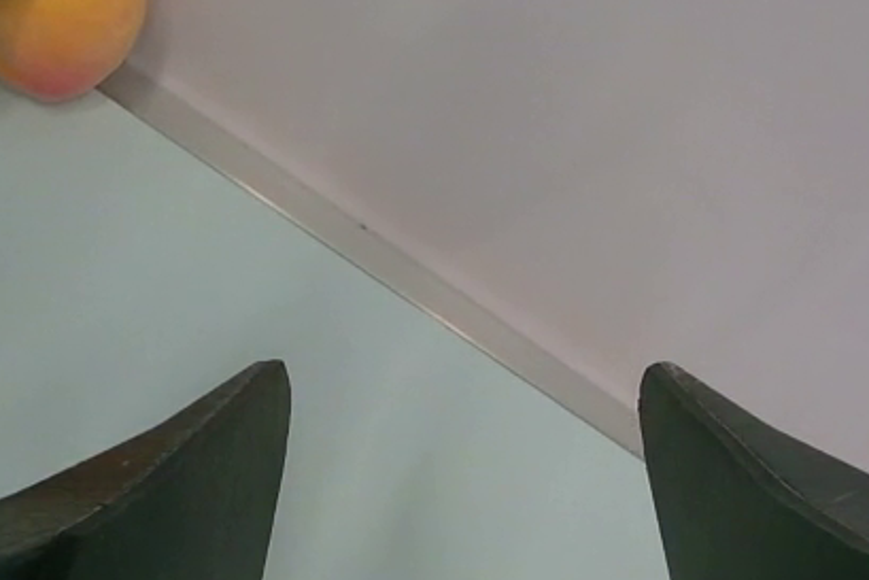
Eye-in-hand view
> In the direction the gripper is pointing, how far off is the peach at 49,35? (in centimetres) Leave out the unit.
18.6
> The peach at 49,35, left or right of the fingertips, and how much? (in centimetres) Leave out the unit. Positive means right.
-15.3
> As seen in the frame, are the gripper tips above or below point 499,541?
above
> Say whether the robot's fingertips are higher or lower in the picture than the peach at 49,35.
lower
